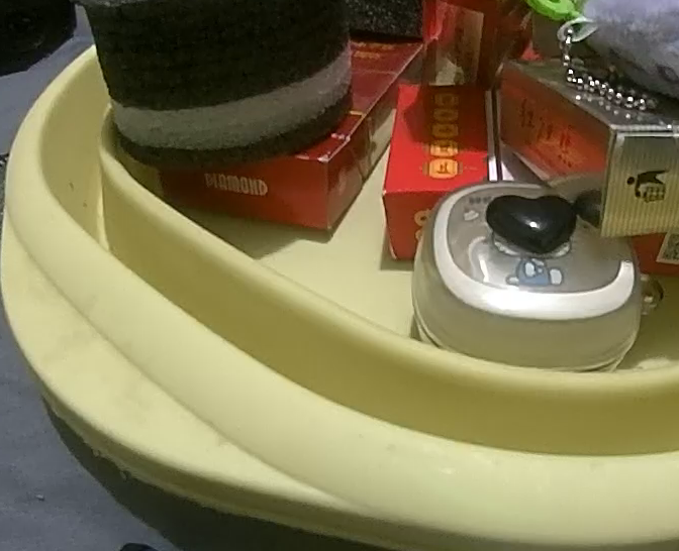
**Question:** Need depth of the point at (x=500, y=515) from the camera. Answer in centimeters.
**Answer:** Looks like 7.5 centimeters.

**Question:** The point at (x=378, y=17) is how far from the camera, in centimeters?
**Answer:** The depth is 21.2 centimeters.

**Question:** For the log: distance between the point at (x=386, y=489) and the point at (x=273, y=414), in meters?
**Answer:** ~0.020 meters

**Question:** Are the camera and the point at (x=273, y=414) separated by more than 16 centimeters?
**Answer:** no

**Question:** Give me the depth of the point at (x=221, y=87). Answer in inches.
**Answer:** Somewhere near 5.8 inches.

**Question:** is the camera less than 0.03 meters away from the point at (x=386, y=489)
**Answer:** no

